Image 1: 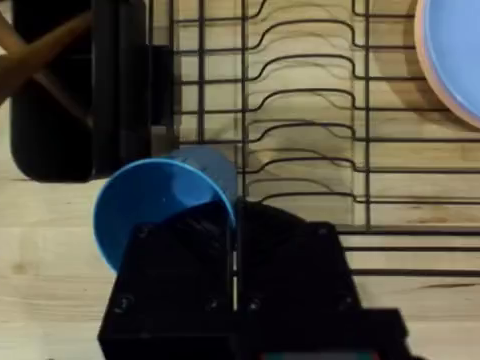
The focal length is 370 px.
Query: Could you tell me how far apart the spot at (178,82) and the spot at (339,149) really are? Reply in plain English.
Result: They're about 16.0 centimetres apart.
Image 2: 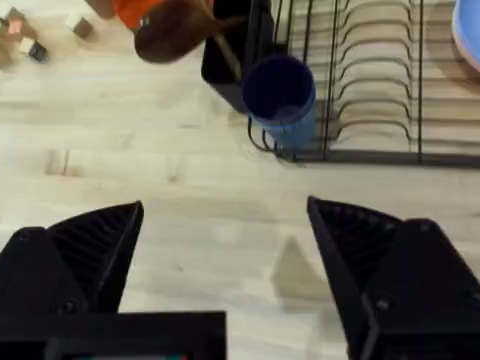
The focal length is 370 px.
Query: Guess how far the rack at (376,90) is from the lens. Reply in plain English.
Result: Approximately 49.4 centimetres.
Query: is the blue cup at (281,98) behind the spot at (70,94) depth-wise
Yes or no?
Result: no
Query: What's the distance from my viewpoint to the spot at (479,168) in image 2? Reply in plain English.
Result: It's 44.2 centimetres away.
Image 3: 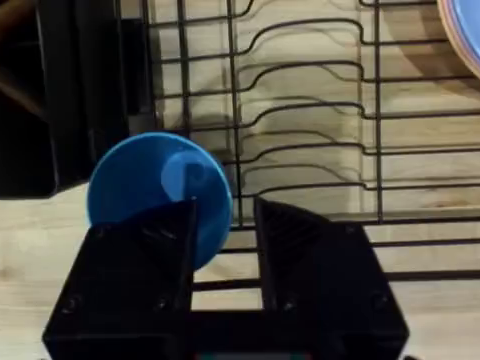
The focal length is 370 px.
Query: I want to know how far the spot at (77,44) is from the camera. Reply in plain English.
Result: Approximately 19.7 centimetres.
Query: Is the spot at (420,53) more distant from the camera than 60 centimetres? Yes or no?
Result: no
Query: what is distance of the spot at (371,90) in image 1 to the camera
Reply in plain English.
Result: Estimated at 33.4 centimetres.
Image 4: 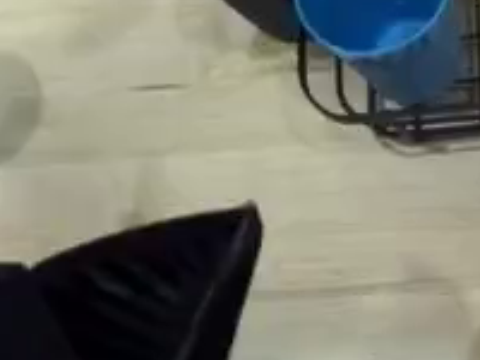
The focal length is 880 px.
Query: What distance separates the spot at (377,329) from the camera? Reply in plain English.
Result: Depth: 48.5 centimetres.
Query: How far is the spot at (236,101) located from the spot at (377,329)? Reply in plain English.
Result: roughly 16.5 centimetres
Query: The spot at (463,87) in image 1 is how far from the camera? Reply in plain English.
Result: About 30.0 centimetres from the camera.
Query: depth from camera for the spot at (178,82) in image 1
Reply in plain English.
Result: Depth: 33.5 centimetres.
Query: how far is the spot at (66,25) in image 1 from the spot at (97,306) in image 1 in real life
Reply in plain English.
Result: Estimated: 24.9 centimetres.
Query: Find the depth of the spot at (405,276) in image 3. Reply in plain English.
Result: I'd estimate 31.8 centimetres.
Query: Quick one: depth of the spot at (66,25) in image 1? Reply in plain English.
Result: Depth: 22.8 centimetres.
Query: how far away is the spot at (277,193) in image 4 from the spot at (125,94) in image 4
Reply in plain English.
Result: I'd say 12.1 centimetres.
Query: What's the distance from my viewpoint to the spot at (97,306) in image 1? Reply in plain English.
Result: It's 34.5 centimetres away.
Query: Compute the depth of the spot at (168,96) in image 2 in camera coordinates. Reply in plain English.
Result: Around 57.8 centimetres.
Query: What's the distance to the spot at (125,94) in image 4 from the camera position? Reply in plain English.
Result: Somewhere near 57.7 centimetres.
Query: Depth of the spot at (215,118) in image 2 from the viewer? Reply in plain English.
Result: The camera is 54.7 centimetres from the spot at (215,118) in image 2.
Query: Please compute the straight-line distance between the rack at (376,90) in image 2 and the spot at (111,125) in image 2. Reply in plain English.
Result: 40.5 centimetres or so.
